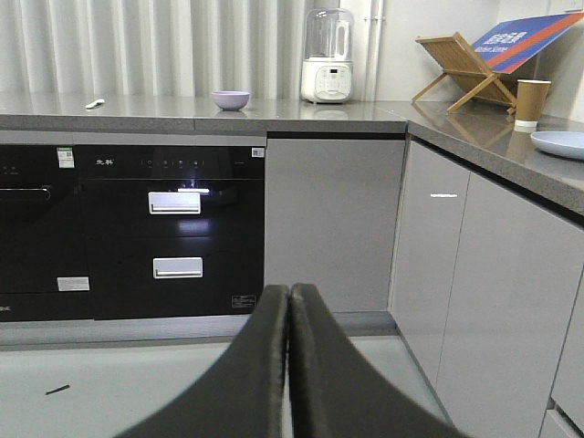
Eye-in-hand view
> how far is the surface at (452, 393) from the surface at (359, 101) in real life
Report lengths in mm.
around 1269 mm
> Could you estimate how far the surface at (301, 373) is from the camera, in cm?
around 8.8 cm
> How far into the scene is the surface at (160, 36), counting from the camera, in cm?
around 192.7 cm
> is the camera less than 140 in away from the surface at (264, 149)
yes
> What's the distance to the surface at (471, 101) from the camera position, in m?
around 1.970 m
